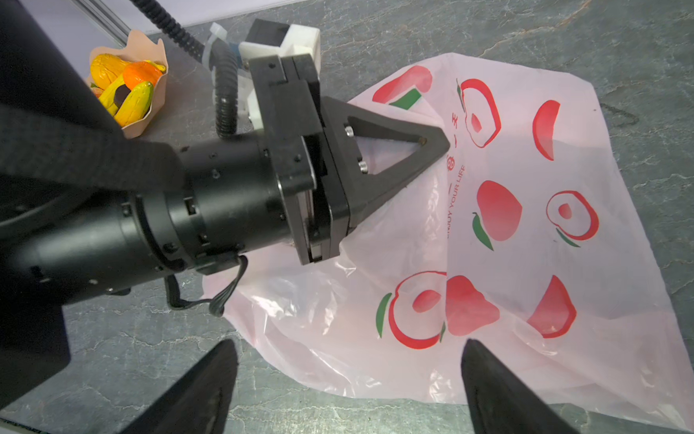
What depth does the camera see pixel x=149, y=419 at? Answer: Close to 2.3 inches.
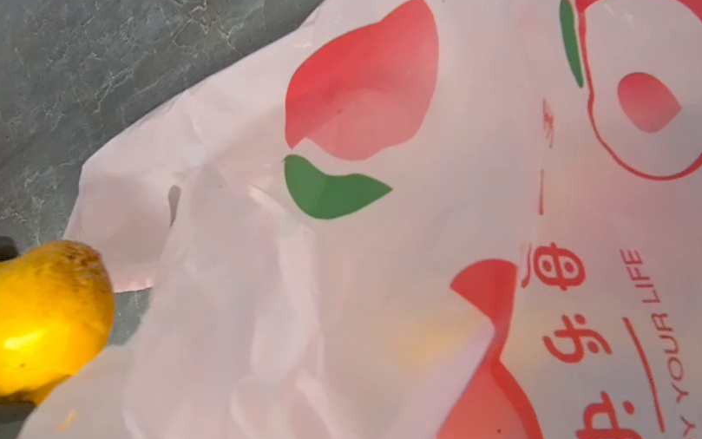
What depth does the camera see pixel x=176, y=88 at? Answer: Close to 14.1 inches.
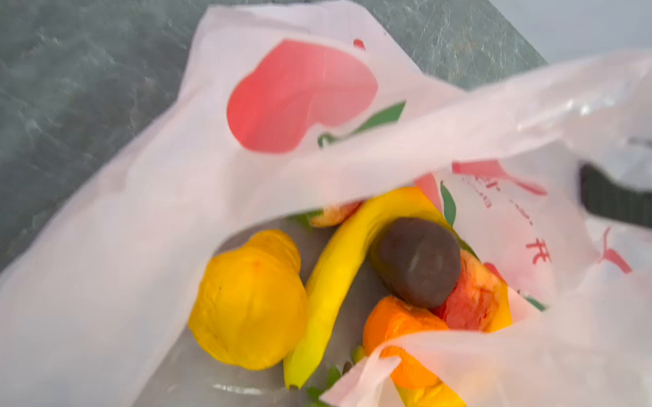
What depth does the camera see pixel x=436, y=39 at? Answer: Close to 15.7 inches.
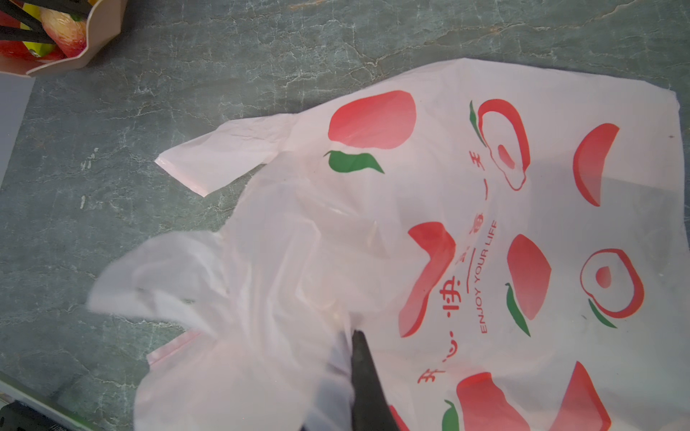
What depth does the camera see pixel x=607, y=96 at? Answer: Close to 8.7 inches.
